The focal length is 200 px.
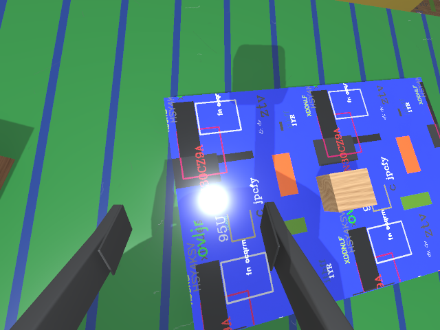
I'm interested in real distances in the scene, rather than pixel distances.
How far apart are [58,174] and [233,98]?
0.147m

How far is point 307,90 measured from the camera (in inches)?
6.81

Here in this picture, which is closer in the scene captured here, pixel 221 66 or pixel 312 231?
pixel 312 231

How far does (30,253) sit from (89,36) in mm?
180

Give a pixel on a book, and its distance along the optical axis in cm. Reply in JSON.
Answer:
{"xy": [282, 167], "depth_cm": 15.6}

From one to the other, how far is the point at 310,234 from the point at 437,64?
0.261m

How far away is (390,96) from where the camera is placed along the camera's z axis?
18.5 cm

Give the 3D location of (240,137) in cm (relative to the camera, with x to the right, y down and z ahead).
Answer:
(1.6, -2.2, 15.5)

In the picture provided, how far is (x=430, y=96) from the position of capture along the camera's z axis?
21.8 cm

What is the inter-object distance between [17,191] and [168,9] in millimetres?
201

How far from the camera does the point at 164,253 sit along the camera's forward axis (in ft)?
0.491

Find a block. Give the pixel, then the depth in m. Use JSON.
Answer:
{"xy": [346, 191], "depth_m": 0.142}

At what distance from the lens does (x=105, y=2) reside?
0.182m

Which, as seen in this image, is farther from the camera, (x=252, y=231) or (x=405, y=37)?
(x=405, y=37)

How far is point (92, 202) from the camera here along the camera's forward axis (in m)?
0.149

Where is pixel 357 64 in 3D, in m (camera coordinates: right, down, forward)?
(0.147, -0.107, 0.211)

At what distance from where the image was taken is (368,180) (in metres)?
0.146

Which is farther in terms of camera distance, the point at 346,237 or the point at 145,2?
the point at 145,2

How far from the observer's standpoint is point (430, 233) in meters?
0.164
